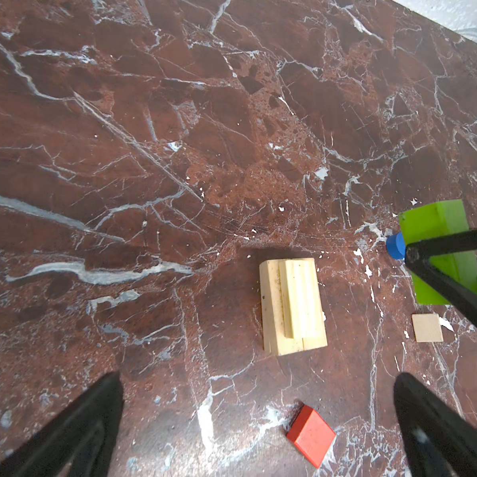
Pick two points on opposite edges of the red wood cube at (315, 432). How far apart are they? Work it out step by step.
Actual size ~ 3.1 cm
Edge pixels: (298, 449), (326, 423)
Size in the image = sqrt((326 - 298)**2 + (449 - 423)**2) = 38 px
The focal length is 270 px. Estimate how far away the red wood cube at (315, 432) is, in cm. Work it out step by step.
Distance from the camera = focal length * actual size / size in the image = 270 * 3.1 / 38 = 22.0 cm
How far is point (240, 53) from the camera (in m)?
0.327
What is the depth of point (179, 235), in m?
0.243
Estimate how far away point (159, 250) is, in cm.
23.3
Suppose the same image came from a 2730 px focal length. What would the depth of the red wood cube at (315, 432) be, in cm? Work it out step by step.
Distance from the camera = focal length * actual size / size in the image = 2730 * 3.1 / 38 = 222.7 cm
